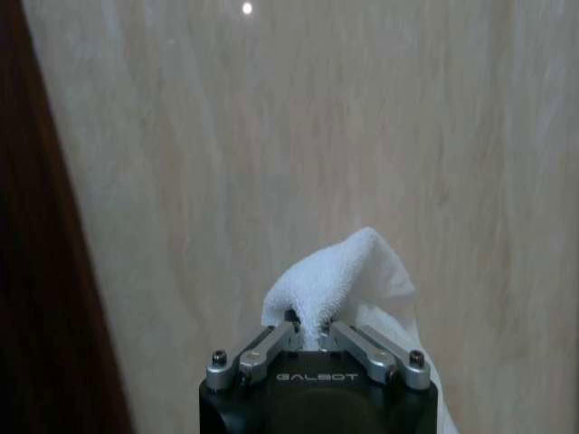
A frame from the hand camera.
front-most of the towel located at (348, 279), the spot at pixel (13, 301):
the towel located at (348, 279)
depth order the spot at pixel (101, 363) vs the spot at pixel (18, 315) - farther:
the spot at pixel (101, 363)
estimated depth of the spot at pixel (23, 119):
241 millimetres
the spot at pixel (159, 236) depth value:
279 millimetres
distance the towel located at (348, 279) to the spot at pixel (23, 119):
280 millimetres
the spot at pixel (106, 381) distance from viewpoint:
290 millimetres
